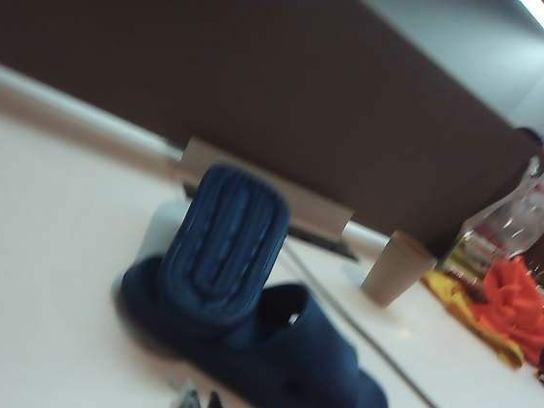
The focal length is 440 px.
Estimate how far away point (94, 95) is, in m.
0.634
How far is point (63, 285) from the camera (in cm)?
36.7
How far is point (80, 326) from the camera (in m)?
0.342
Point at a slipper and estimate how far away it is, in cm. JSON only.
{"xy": [268, 342], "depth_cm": 37.3}
